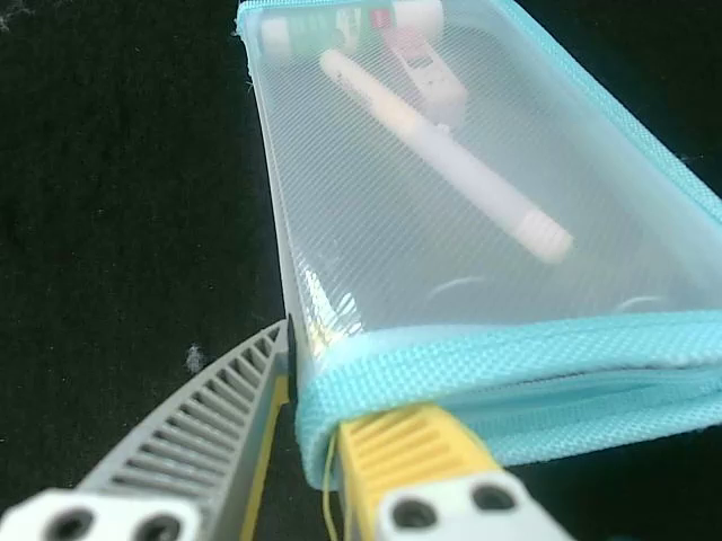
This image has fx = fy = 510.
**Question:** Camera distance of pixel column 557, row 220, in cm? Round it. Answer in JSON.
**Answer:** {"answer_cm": 23}

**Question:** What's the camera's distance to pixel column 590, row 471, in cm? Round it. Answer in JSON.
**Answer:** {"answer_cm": 24}

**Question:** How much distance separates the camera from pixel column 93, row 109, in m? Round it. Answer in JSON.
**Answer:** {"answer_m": 0.27}

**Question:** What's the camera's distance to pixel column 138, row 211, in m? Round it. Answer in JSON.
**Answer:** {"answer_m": 0.26}

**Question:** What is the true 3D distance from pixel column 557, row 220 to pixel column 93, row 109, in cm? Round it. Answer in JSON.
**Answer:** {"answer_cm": 24}

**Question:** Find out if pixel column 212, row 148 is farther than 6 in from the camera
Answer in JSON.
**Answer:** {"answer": true}

